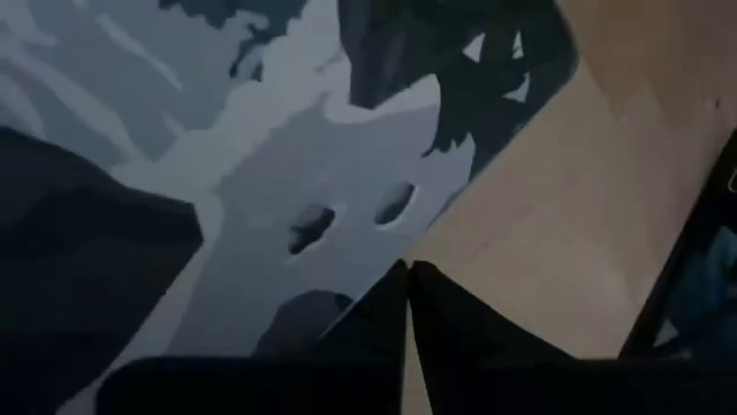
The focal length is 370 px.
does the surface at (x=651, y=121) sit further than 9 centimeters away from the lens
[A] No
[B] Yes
B
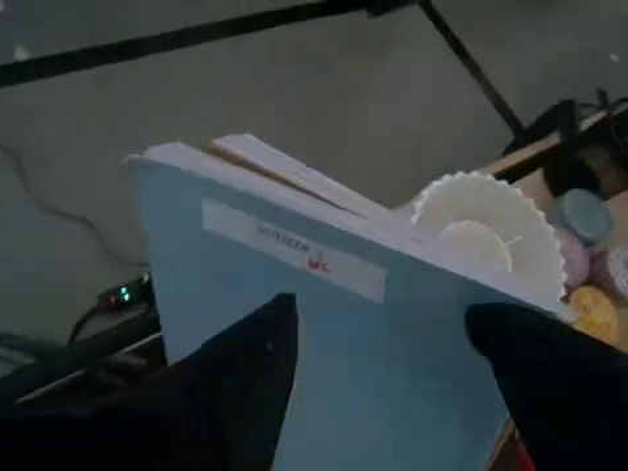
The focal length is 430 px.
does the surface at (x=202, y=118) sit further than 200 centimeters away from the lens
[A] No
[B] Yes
A
